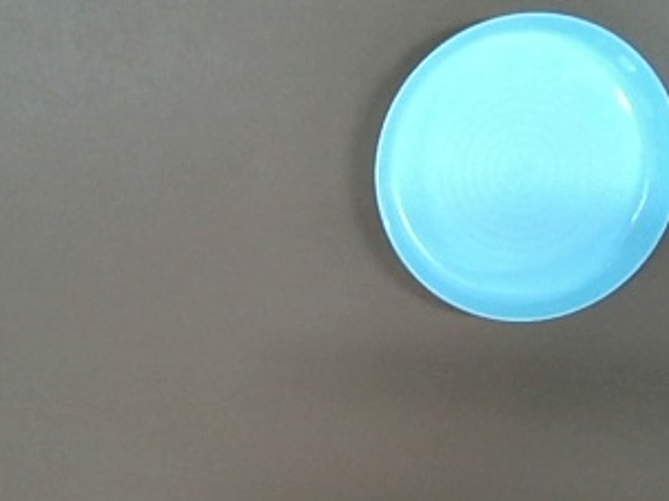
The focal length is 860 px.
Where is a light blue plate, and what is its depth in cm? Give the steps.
Pixel: (532, 142)
Edges: (528, 14), (528, 320)
Size in pixels = 320 - 14 = 306 px
True size: about 18.5 cm
Distance from the camera = focal length * true size / size in pixels = 860 * 18.5 / 306 = 52.0 cm
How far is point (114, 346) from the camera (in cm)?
56.5
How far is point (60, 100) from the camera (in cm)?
53.1
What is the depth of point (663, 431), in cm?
57.6
